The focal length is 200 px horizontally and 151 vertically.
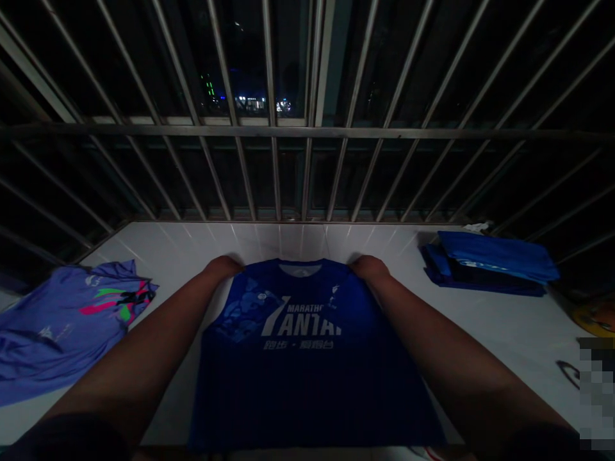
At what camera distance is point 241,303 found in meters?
0.508

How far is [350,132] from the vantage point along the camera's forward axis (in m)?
0.525

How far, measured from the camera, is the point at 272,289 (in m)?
0.550

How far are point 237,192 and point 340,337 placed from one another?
30.97 inches

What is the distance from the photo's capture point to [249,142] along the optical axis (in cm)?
58.0

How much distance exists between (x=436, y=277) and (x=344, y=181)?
0.572 m

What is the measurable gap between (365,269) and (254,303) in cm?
30.4

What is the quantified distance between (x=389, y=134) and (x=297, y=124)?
0.827ft

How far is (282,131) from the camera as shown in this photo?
0.511 m

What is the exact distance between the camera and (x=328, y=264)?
25.21 inches

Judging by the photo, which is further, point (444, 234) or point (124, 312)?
point (444, 234)

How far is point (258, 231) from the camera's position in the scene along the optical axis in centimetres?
86.8

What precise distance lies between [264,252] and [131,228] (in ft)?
1.873

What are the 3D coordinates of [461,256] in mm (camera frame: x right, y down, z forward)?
(420, 94, 578)

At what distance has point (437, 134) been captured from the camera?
0.545 metres

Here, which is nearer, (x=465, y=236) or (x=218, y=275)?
(x=218, y=275)

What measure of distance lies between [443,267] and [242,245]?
788mm

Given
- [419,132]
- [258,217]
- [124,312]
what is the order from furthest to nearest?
[258,217], [419,132], [124,312]

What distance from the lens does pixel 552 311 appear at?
0.668 m

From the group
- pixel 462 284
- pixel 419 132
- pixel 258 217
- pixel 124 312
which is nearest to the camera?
pixel 124 312

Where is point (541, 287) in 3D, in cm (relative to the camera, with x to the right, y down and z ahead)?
(63.7, 20.4, 59.2)

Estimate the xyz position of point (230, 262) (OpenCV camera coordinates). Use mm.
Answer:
(-212, 117, 539)

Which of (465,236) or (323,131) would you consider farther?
(465,236)
